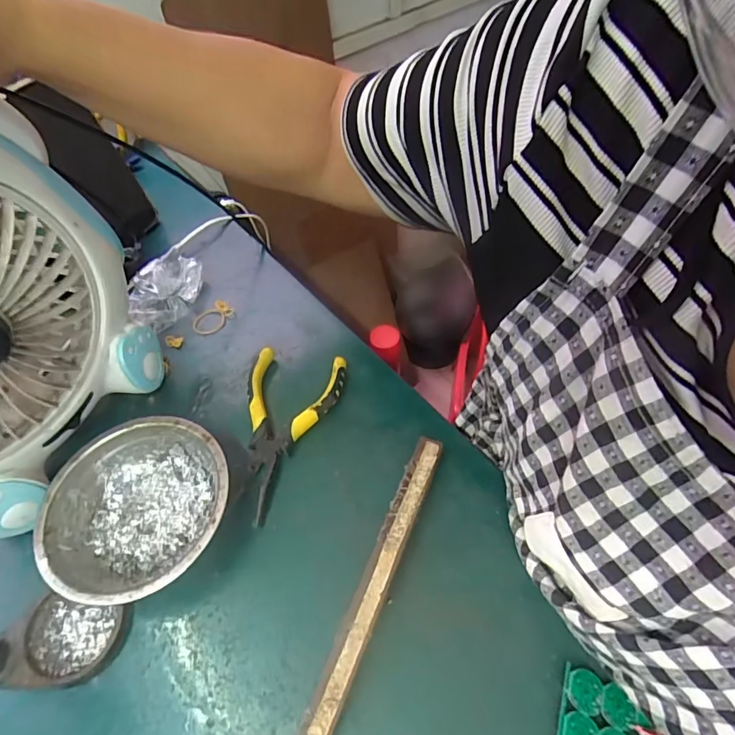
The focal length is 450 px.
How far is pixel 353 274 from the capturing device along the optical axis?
0.977m

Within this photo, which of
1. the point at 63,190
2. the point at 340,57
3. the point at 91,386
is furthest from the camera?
the point at 340,57

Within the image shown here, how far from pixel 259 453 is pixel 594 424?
0.819ft

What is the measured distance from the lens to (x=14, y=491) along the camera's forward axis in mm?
316

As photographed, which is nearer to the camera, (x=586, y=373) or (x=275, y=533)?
(x=586, y=373)

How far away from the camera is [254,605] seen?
30.9 cm

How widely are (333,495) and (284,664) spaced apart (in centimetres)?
11.1

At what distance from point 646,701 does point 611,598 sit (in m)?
0.066

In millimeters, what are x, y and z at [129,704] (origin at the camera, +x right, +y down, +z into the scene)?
(-148, 209, 280)

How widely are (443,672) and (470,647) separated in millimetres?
22

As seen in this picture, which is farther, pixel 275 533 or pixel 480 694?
pixel 275 533

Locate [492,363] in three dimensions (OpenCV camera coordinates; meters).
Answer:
(0.074, -0.002, 0.270)

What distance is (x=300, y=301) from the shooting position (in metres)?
0.457

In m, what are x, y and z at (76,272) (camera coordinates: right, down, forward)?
(-0.213, -0.070, 0.331)

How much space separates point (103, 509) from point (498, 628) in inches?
11.60

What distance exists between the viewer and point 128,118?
286 mm

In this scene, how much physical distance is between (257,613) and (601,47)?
36.0cm

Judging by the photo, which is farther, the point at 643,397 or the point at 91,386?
the point at 91,386

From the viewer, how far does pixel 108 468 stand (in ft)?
1.152

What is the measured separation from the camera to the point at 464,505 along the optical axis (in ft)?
1.104

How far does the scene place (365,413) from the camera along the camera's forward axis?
0.382 meters

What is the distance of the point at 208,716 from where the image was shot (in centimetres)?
27.5

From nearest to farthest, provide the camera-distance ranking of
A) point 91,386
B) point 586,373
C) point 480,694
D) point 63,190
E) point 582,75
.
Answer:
1. point 582,75
2. point 586,373
3. point 480,694
4. point 63,190
5. point 91,386
